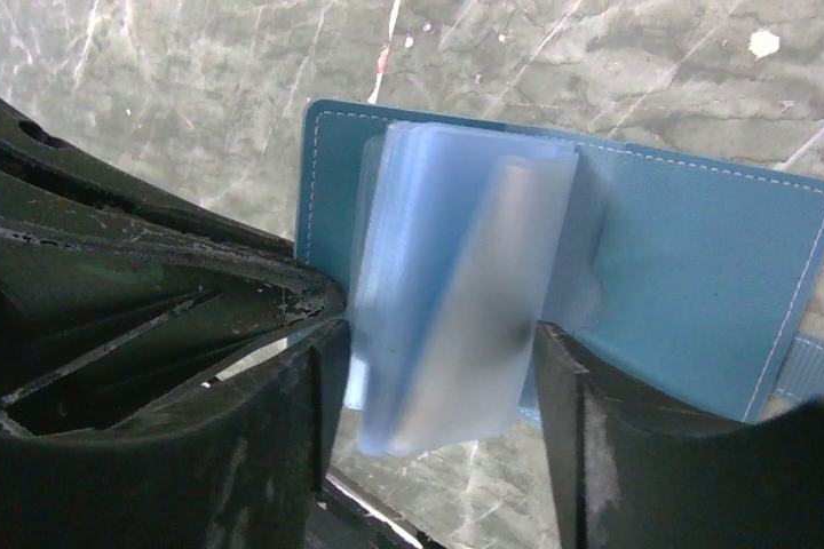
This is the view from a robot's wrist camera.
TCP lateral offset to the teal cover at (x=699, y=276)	Right: 7.8 centimetres
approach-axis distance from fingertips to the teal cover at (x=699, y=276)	1.5 centimetres
